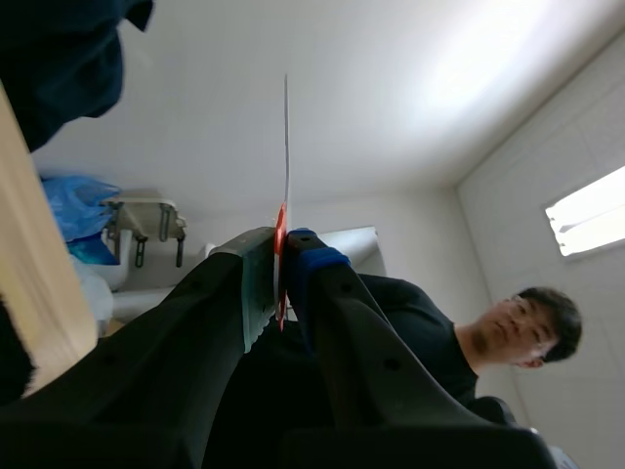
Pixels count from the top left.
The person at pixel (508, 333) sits 3.1 ft from the camera.
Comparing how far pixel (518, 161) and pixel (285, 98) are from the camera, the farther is pixel (518, 161).
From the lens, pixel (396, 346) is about 0.2 ft away.
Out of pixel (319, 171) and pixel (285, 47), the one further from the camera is pixel (319, 171).
